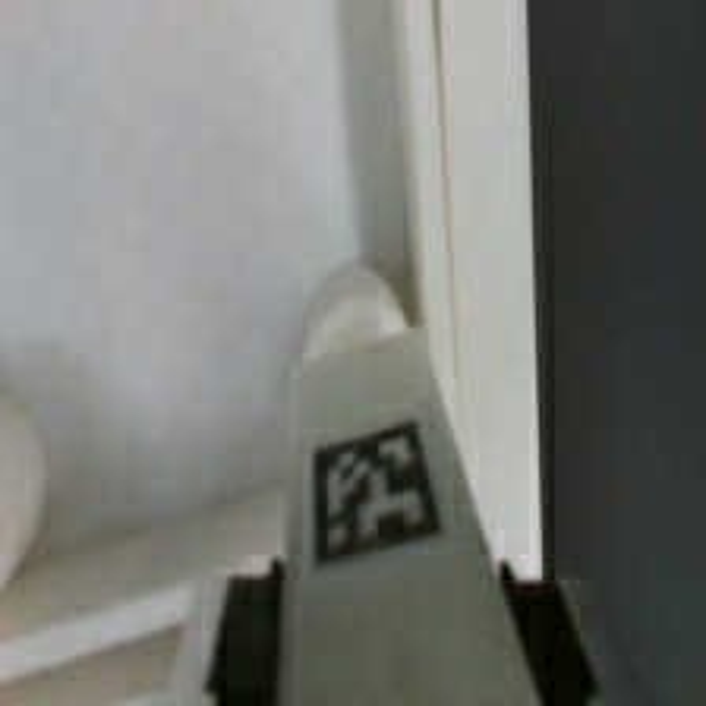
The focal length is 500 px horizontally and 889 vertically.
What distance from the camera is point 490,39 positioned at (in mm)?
122

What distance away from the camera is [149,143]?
145 mm

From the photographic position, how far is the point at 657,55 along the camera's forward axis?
0.499 ft

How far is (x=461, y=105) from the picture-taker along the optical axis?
0.124m

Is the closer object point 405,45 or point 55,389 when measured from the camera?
point 405,45

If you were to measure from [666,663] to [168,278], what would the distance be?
19.0 centimetres

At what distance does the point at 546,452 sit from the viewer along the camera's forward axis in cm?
16.8

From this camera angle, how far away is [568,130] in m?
0.153

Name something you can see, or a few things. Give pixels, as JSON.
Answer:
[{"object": "stubby white plastic leg", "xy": [373, 395]}]

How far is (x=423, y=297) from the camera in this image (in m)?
0.134

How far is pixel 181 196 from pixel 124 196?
0.053 ft

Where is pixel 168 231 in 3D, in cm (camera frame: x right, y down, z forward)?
(-5.7, -1.9, 14.9)

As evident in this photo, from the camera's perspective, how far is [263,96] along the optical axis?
14.5 centimetres

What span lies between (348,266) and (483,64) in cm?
5.2

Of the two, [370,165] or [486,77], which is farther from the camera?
[370,165]

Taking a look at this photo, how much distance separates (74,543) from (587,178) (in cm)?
17.6

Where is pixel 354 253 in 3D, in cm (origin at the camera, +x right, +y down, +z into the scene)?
(-0.1, -1.6, 15.3)
